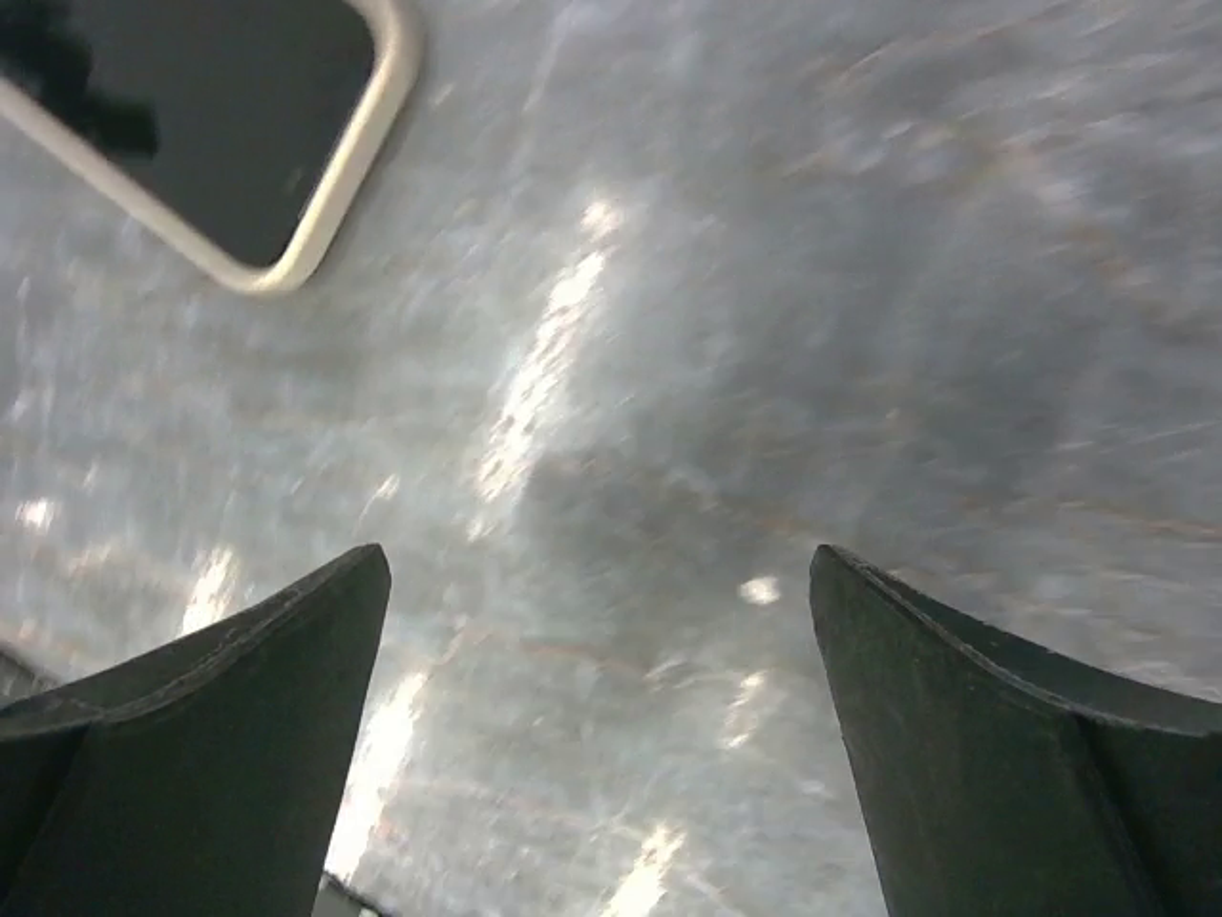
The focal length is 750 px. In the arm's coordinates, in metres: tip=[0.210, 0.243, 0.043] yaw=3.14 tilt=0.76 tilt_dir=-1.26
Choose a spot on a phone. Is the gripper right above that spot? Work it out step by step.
Phone: at (226, 119)
Where the gripper would land: (636, 527)
Offset right in the picture ≈ -0.097 m
Offset up in the picture ≈ 0.098 m
Picture right, in the arm's axes = (cos(yaw), sin(yaw)) = (cos(3.14), sin(3.14)) = (-1.000, 0.002)
Picture up, in the arm's axes = (-sin(yaw), cos(yaw)) = (-0.002, -1.000)
Move = offset right · picture right + offset up · picture up = -0.097 · (-1.000, 0.002) + 0.098 · (-0.002, -1.000) = (0.097, -0.098) m
Goal = tip + move = (0.210, 0.243) + (0.097, -0.098) = (0.307, 0.145) m
Distance to move = √(0.097² + (-0.098)²) = 0.138 m
Lined up (within 0.02 m)? 0.138 ≥ 0.02, so no
